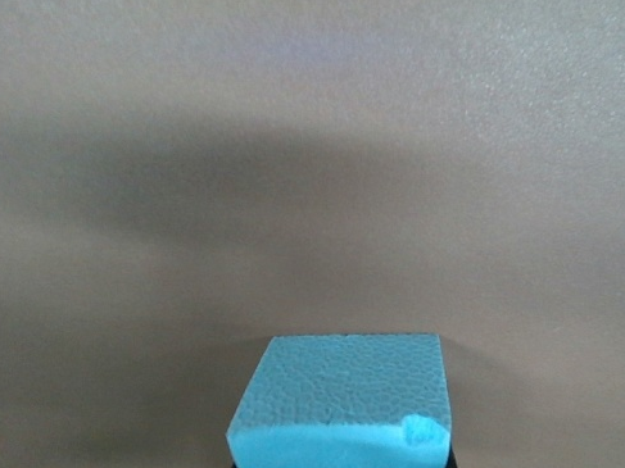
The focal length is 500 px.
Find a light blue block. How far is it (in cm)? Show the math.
Position in the image: (340, 428)
Edges: (234, 458), (447, 458)
Size in pixels = 447 - 234 = 213 px
Real size ≈ 5.4 cm
Depth = focal length × real size / size in pixels = 500 × 5.4 / 213 = 12.7 cm
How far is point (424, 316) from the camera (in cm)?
17.0
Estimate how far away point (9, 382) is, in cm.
18.2
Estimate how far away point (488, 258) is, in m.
0.163
